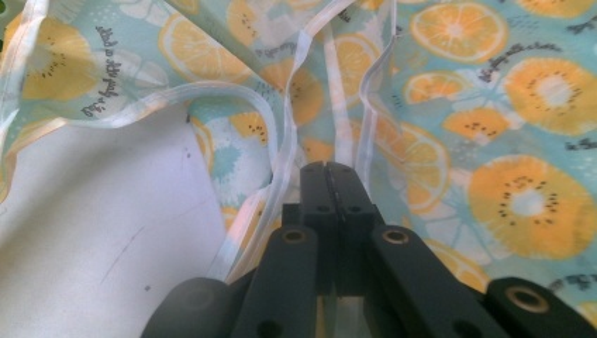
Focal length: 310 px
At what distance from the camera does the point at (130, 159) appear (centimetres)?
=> 15.1 cm
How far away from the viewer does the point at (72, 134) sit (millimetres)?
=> 157 mm
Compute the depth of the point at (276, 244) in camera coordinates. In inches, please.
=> 2.7 in
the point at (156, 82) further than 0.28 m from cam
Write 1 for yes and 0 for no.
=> 0
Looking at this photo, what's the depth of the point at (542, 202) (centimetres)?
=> 13.0 cm
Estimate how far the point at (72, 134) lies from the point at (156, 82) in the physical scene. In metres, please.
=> 0.050 m
